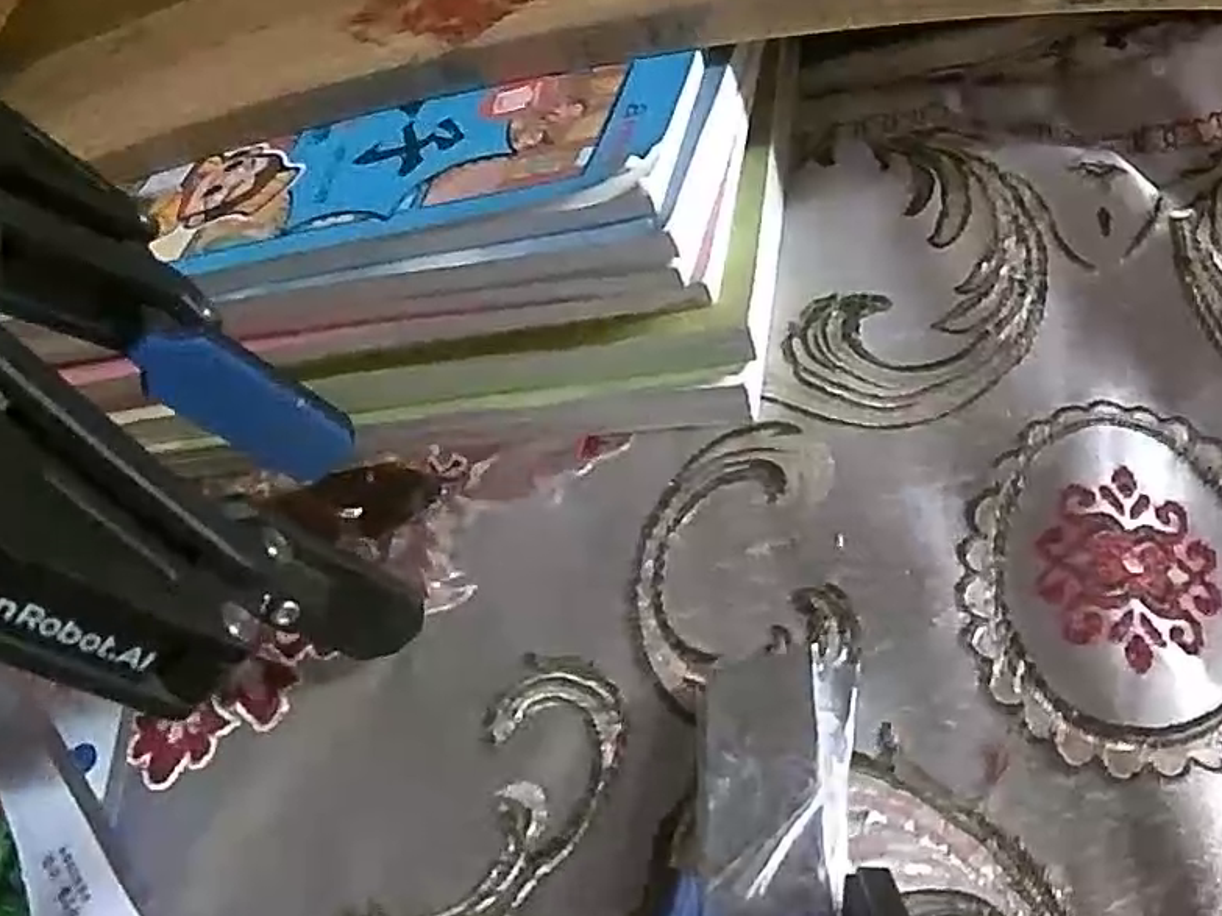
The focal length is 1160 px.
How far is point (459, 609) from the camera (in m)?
0.24
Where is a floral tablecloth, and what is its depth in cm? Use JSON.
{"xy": [1141, 553], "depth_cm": 21.0}
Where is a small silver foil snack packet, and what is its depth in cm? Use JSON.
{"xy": [774, 802], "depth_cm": 15.1}
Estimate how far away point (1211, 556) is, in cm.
20.7
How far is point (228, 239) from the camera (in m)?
0.25
